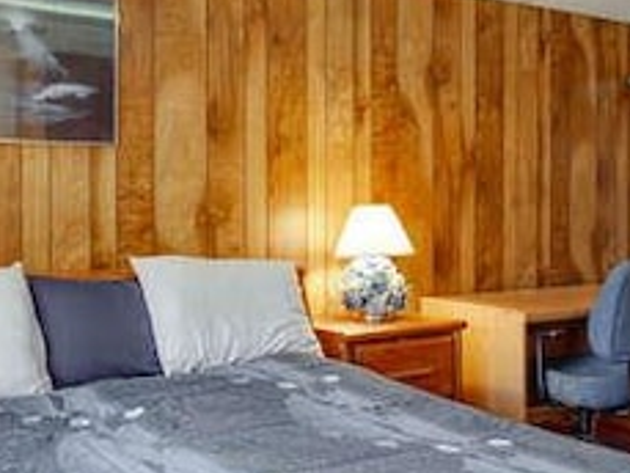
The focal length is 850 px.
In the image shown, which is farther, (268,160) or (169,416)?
(268,160)

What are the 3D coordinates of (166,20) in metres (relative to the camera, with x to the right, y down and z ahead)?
(-0.59, -0.85, 3.29)

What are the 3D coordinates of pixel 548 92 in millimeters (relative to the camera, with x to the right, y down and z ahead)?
(1244, -781, 4653)

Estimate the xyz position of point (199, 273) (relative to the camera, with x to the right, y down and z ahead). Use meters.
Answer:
(-0.40, 0.13, 2.88)

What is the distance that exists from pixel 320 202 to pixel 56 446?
2.05 metres

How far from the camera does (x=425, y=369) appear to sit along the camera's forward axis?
3439 mm

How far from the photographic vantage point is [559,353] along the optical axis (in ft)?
14.1

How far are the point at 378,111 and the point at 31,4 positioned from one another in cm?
167

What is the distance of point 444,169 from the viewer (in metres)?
4.22

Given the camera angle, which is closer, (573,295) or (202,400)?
(202,400)

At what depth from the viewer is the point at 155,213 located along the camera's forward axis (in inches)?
129

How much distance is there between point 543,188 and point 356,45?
1.43 metres

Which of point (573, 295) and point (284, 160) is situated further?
point (573, 295)

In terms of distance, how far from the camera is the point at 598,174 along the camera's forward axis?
4.92m

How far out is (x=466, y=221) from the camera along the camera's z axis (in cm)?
432

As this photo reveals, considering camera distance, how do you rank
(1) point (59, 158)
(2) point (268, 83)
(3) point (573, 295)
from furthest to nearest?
(3) point (573, 295), (2) point (268, 83), (1) point (59, 158)

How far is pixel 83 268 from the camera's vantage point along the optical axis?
3105 millimetres

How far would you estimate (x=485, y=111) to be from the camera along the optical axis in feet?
14.4

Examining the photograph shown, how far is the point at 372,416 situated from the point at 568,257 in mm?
2849

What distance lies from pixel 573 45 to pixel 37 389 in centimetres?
357

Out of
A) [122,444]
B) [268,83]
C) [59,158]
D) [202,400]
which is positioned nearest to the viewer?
[122,444]

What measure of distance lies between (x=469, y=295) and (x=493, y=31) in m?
1.35

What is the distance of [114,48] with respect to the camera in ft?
10.3
